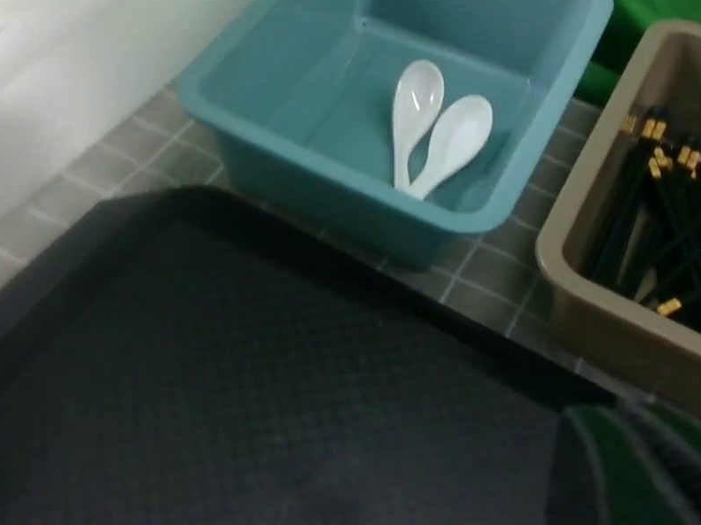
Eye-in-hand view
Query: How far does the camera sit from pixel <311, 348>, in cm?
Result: 51.1 cm.
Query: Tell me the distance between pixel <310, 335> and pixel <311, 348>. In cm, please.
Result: 1.0 cm.
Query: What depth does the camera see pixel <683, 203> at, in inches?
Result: 24.2 in.
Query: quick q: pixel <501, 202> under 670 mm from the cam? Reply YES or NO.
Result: YES.
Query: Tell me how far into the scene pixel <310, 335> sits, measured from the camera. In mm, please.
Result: 518 mm.
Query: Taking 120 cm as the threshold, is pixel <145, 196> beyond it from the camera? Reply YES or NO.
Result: NO.
